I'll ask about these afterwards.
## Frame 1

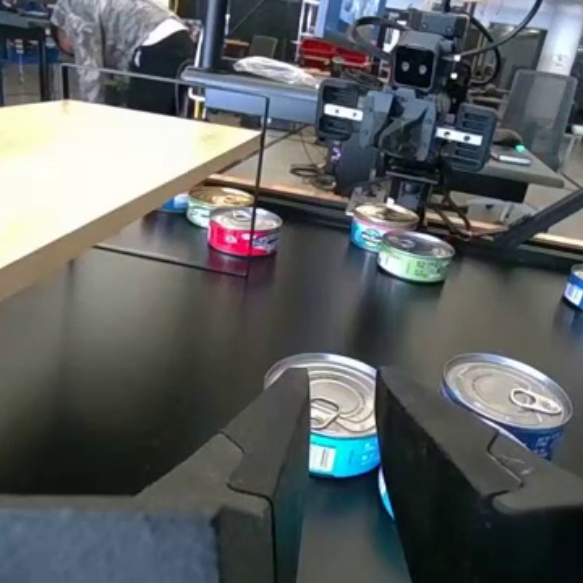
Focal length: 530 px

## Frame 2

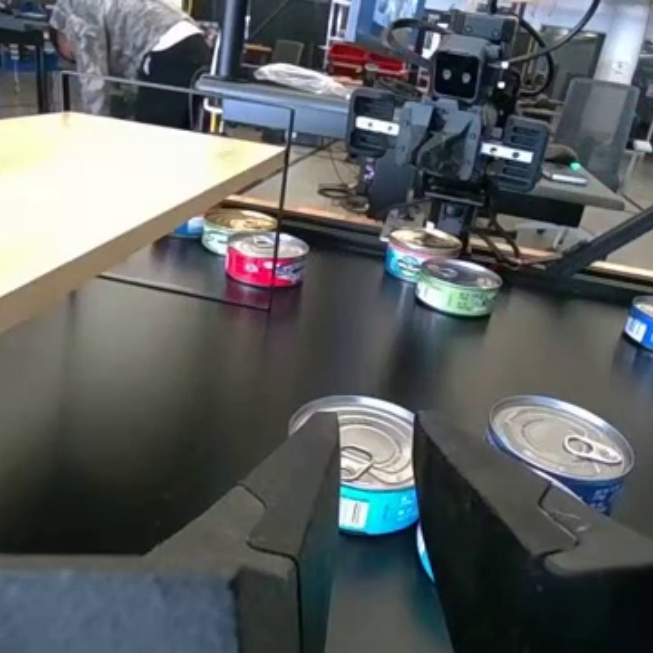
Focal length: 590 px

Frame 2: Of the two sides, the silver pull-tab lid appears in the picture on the right.
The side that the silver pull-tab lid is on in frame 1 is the right.
